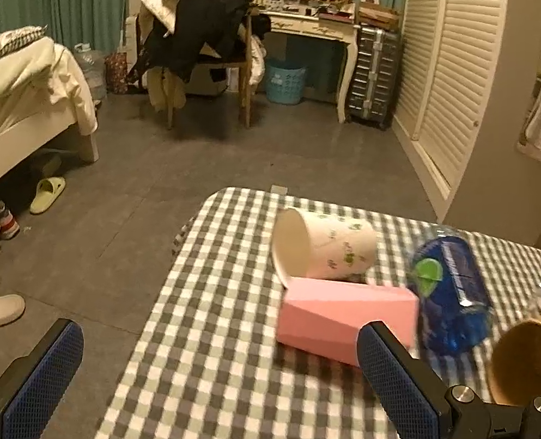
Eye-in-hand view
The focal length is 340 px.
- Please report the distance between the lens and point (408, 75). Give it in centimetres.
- About 202.3 centimetres.
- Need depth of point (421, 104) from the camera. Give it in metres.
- Somewhere near 1.769 metres.
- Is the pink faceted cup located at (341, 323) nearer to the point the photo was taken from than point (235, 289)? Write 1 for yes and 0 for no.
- 1
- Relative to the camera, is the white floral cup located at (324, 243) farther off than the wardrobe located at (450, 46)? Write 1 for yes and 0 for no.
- 0
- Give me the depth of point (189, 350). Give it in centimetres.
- 23.1 centimetres, roughly.
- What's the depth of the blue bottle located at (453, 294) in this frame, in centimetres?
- 24.1 centimetres or so.
